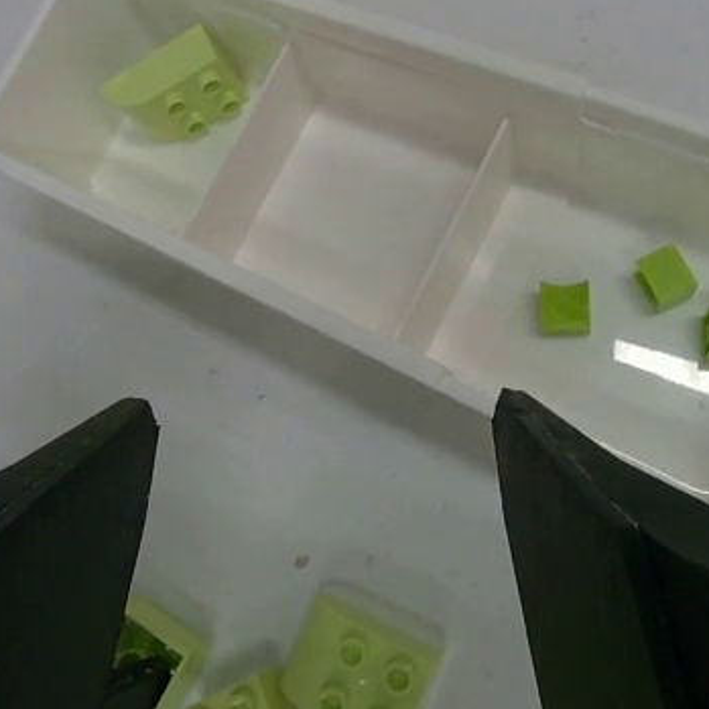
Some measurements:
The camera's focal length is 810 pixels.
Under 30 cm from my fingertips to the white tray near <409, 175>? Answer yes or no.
Yes
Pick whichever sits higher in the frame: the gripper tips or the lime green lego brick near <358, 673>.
The gripper tips
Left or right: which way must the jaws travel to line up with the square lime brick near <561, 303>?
Right
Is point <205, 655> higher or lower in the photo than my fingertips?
Lower
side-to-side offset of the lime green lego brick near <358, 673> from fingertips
Right by 0.7 cm
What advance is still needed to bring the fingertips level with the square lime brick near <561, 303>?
About 9.1 cm
